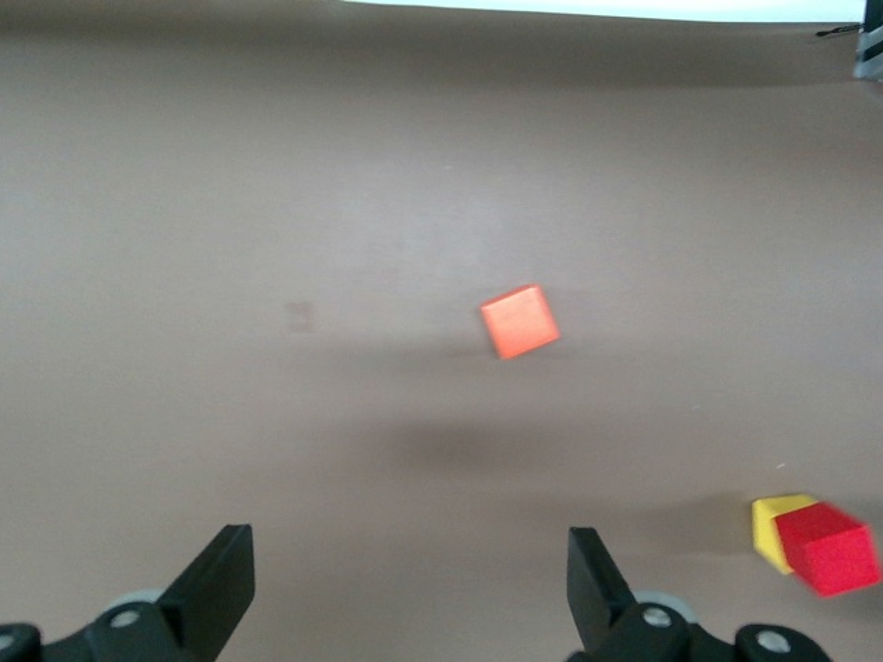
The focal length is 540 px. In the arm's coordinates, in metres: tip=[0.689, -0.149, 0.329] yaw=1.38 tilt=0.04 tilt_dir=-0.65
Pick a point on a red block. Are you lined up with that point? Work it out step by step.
Red block: at (825, 544)
Going straight down, the gripper lands at: (441, 359)
Gap right in the picture: about 0.306 m
Gap up in the picture: about -0.139 m
Picture right, in the arm's axes = (cos(yaw), sin(yaw)) = (cos(1.38), sin(1.38)) = (0.190, 0.982)
Picture up, in the arm's axes = (-sin(yaw), cos(yaw)) = (-0.982, 0.190)
Move = gap right * picture right + gap up * picture up = 0.306 * (0.190, 0.982) + (-0.139) * (-0.982, 0.190) = (0.195, 0.274) m
Target = tip + move = (0.689, -0.149) + (0.195, 0.274) = (0.884, 0.125) m
Distance to move = sqrt(0.195^2 + 0.274^2) = 0.336 m
Lined up (within 0.02 m)? 0.336 >= 0.02, so no
